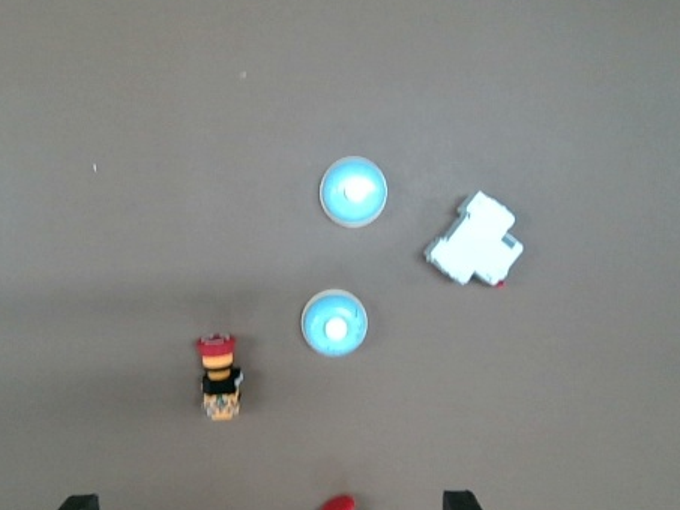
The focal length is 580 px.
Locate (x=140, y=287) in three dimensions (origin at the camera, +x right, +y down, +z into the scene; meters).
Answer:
(-0.196, 0.032, 0.559)

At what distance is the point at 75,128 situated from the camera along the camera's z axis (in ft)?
1.80

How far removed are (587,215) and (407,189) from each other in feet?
0.58

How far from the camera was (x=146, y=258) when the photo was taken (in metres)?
0.56

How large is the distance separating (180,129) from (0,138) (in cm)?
17.4

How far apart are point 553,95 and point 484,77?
0.225 ft

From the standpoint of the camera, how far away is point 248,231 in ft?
1.85

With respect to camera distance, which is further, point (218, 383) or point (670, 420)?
point (670, 420)

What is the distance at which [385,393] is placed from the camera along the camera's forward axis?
577 mm

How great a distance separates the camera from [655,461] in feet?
1.95

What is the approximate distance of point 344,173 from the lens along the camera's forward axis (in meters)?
0.54

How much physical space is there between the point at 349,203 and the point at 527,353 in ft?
0.77

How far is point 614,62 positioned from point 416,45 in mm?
189

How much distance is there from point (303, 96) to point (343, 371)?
269 millimetres

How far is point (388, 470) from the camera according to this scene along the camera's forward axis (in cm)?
58.1

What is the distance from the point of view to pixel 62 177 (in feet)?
1.80

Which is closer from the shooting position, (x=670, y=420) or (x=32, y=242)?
(x=32, y=242)

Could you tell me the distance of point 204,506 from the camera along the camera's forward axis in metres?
0.57

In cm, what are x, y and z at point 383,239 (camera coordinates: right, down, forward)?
(4.2, -1.5, 57.2)

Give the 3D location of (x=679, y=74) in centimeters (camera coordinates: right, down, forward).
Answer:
(32.2, -17.1, 57.8)
